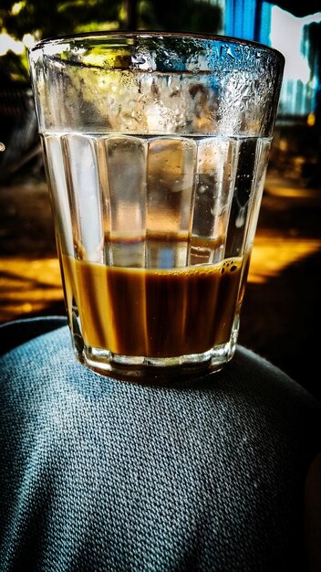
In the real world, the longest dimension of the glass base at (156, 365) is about 0.04 meters.
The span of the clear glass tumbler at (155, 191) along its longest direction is 0.09 meters.
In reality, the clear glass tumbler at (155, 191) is 0.06 meters wide.
